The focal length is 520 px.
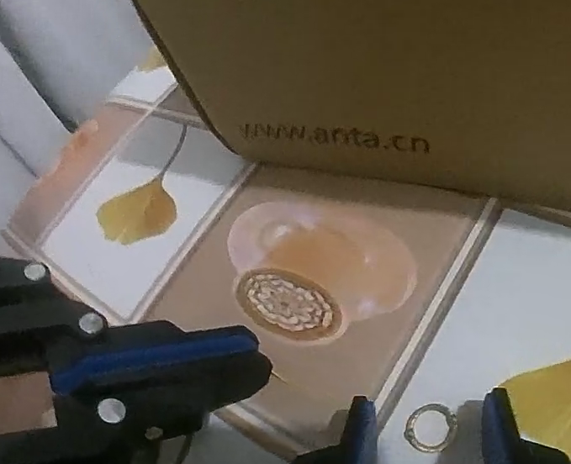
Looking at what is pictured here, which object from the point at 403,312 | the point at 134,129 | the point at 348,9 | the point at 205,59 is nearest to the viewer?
the point at 348,9

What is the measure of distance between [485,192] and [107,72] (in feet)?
4.076

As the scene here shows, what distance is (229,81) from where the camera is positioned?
17.1 centimetres

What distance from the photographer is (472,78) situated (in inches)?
4.64

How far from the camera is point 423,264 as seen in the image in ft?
0.490

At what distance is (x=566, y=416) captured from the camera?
0.347 feet

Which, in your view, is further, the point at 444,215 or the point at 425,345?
the point at 444,215

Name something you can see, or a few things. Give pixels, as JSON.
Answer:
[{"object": "pale ring", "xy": [431, 425]}]

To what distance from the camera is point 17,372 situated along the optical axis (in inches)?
5.10

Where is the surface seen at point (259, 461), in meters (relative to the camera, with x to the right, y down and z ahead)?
(-0.010, 0.062, 0.134)

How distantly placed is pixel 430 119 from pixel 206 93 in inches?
3.38

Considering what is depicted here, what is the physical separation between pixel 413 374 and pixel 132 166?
177 millimetres

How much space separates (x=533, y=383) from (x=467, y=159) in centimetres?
6.8

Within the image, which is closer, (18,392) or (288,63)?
(288,63)

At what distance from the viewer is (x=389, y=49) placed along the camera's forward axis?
0.124 meters

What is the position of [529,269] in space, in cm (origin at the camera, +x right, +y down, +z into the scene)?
(6.8, 1.0, 13.4)

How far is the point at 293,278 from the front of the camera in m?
0.167

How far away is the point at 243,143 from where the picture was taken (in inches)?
7.94
